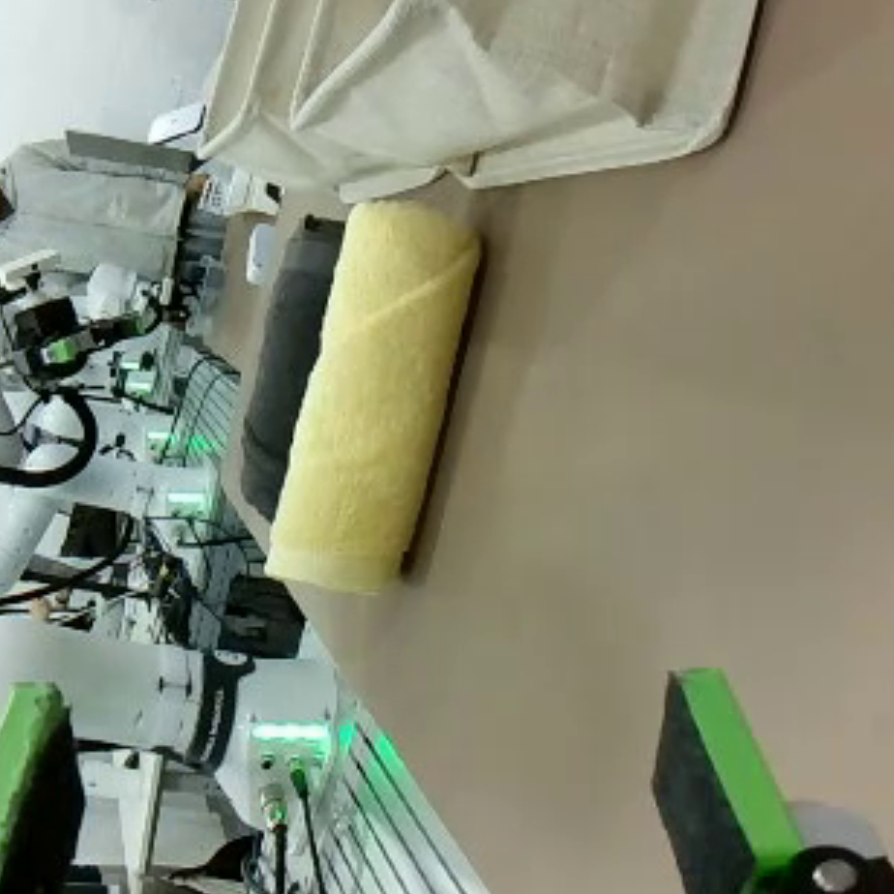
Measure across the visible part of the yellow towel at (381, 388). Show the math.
Real size ≈ 7.6 cm
Edge pixels: (313, 371), (449, 405)
Size in the image = √((449 - 313)² + (405 - 371)²) = 140 px
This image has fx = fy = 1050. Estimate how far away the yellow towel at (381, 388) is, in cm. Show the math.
Distance from the camera = focal length × real size / size in the image = 1050 × 7.6 / 140 = 57.0 cm
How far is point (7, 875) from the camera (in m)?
0.109
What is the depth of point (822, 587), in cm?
28.5
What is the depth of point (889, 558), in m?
0.262
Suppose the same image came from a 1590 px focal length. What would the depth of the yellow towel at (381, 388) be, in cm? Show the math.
Distance from the camera = focal length × real size / size in the image = 1590 × 7.6 / 140 = 86.3 cm
